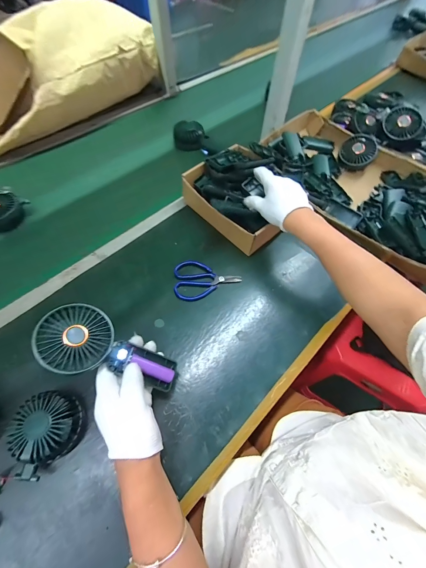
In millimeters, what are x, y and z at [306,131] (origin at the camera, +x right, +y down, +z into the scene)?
(269, -440, 732)

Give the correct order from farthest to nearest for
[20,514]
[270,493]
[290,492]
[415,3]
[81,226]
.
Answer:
[415,3] > [81,226] > [20,514] > [270,493] > [290,492]

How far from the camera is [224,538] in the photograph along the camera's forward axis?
359mm

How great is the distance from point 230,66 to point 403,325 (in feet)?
4.03

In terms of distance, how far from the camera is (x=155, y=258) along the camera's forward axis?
513 mm

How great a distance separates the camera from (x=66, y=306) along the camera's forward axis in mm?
328

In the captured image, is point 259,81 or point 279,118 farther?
point 259,81

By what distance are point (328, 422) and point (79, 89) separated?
98.5cm

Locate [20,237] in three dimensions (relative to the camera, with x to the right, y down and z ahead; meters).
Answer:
(-0.516, -0.125, 0.681)

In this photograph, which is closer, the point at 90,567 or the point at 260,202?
the point at 90,567

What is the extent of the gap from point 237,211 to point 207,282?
0.14 meters

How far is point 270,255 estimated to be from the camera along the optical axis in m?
0.53

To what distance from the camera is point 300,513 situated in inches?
9.04

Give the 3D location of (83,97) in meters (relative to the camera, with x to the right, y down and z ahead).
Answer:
(-0.356, -0.515, 0.700)

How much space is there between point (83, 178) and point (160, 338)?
2.118 feet

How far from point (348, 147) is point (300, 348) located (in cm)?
53.5

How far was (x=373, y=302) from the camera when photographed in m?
0.37

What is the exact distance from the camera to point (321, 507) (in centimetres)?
22.2

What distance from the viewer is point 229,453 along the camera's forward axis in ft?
1.22

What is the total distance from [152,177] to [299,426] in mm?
842

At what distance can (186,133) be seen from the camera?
69.1cm

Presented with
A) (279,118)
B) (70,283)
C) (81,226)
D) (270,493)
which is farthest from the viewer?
(81,226)

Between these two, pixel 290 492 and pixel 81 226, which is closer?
pixel 290 492
